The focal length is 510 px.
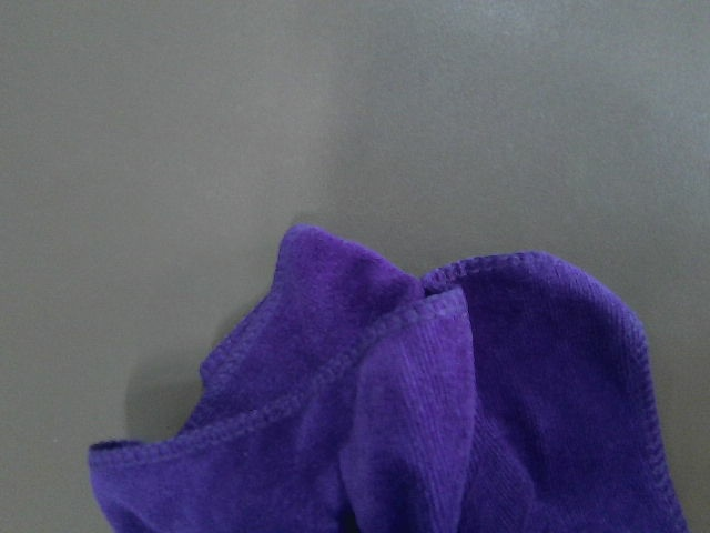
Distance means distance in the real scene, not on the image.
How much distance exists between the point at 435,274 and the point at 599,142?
7.4 centimetres

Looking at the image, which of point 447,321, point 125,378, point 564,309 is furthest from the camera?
point 125,378

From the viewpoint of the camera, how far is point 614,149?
177 millimetres

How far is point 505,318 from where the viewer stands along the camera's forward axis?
0.173 meters

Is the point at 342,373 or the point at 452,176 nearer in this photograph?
the point at 342,373

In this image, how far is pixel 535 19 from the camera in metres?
0.178

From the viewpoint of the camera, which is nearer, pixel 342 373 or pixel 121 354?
pixel 342 373

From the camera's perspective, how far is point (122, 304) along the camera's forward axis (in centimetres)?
19.0

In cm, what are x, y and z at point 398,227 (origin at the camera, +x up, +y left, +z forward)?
(1.3, -1.5, 18.2)

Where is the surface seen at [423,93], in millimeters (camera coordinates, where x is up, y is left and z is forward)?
(60, -24, 182)

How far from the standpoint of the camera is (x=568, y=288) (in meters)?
0.167

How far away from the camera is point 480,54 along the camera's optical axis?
18.0 cm

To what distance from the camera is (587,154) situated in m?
0.177

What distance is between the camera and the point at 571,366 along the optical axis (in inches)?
6.76

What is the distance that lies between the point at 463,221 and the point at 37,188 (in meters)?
0.159

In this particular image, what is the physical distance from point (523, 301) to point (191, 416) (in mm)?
117

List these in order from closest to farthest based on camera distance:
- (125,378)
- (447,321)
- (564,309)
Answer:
(447,321) → (564,309) → (125,378)

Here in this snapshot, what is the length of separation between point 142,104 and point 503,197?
13.5 centimetres

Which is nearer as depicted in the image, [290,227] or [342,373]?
[342,373]

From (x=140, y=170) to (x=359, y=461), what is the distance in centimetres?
12.9

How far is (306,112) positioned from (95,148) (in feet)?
0.263

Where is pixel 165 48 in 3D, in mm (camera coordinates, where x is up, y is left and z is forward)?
(80, 70, 189)

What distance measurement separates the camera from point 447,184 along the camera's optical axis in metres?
0.181
